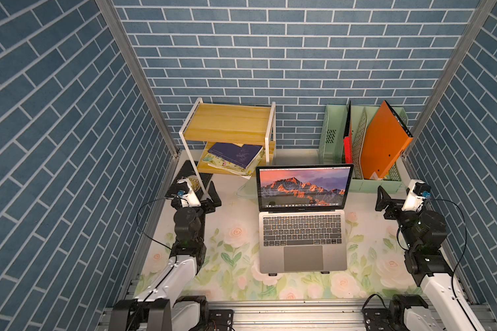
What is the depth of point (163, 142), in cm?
117.9
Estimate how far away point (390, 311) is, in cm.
69.3
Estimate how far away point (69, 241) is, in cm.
64.3
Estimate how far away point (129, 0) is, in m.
0.77
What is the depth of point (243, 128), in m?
0.83
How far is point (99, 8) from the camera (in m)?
0.76
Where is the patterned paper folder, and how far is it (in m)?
(362, 123), 1.060 m
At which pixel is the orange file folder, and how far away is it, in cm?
(390, 141), 86.3 cm
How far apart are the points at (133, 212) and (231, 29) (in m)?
0.76
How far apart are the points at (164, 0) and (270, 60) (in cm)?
38.0
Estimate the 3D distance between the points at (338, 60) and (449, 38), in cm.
38.8
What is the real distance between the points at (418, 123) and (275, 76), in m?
0.69
